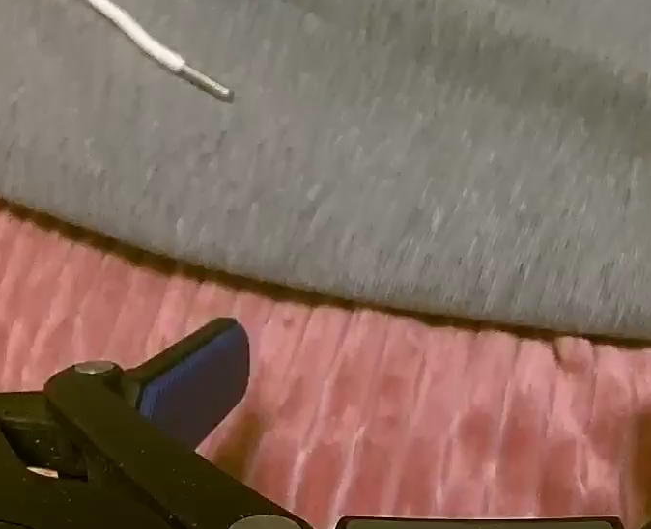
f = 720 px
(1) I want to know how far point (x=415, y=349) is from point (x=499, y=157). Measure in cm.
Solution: 6.5cm
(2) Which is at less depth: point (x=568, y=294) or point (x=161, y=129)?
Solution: Point (x=568, y=294)
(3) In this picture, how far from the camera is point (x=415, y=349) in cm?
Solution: 20.5cm
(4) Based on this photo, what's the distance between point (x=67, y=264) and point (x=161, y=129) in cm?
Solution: 5.6cm
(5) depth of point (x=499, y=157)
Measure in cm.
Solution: 21.8cm
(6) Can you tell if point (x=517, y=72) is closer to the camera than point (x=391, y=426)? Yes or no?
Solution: No
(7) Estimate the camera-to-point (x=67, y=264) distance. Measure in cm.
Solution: 23.7cm
